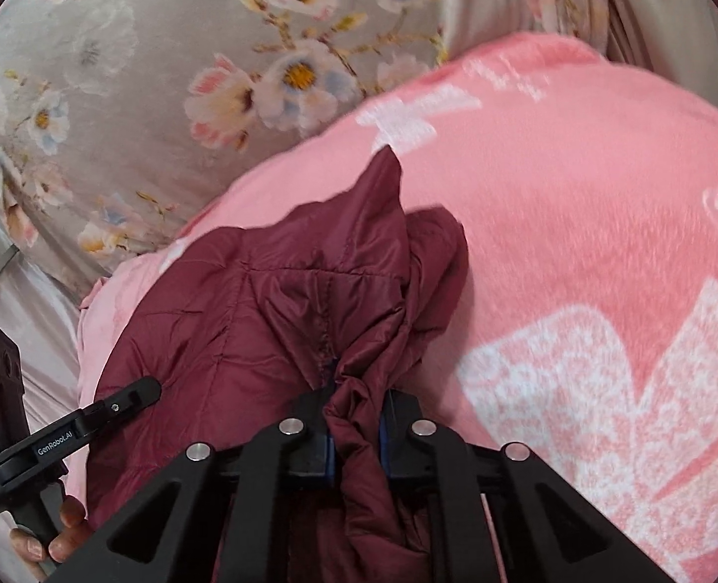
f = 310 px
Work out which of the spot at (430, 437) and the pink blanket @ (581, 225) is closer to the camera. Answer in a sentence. Of the two, the spot at (430, 437) and the pink blanket @ (581, 225), the one nearest the camera is the spot at (430, 437).
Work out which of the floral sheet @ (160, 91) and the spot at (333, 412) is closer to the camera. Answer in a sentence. Of the two, the floral sheet @ (160, 91) and the spot at (333, 412), the one nearest the camera is the spot at (333, 412).
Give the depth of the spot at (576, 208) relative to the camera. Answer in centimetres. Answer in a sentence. In camera coordinates, the spot at (576, 208) has a depth of 20.4 centimetres.
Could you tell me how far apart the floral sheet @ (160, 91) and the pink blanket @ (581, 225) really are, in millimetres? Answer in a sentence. Measured in 3D, the distance from the floral sheet @ (160, 91) to the pink blanket @ (581, 225) is 712 millimetres.
